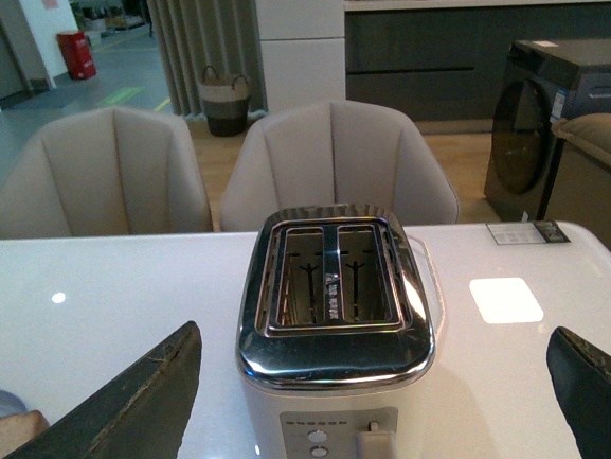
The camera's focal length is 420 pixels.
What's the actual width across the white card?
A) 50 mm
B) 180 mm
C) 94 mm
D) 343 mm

C

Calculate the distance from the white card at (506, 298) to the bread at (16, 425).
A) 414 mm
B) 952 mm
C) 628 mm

C

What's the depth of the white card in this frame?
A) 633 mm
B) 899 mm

A

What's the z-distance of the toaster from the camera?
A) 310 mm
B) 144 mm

A

